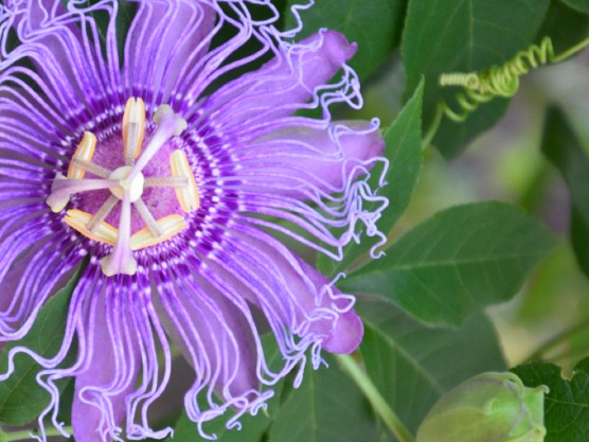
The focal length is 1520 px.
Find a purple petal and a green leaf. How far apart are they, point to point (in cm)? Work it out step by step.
Purple petal: at (280, 83), depth ~ 20.9 cm
Green leaf: at (456, 263), depth ~ 23.4 cm
Offset in the image plane ~ 3.8 cm
Depth offset = 23.4 - 20.9 = 2.5 cm
Distance = sqrt(offset in the image plane**2 + depth offset**2) = sqrt(3.8**2 + 2.5**2) = 4.5 cm
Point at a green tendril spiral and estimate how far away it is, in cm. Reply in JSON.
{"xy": [494, 80], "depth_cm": 22.6}
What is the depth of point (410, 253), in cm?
23.1
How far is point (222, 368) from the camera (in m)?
0.207
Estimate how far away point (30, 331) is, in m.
0.202
